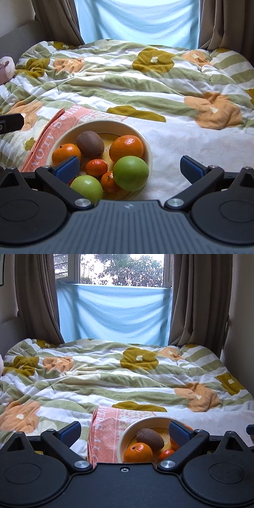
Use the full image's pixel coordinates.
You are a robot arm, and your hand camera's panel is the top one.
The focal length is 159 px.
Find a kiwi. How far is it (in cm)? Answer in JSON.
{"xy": [90, 144], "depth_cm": 28.9}
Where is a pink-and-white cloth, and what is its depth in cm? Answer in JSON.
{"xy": [200, 150], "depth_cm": 30.2}
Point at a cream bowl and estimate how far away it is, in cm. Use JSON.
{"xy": [148, 147], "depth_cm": 28.1}
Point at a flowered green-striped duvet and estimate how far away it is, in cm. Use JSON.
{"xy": [126, 78], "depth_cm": 81.2}
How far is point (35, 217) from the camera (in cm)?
4.2
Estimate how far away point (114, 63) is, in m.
0.952
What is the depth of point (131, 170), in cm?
21.7
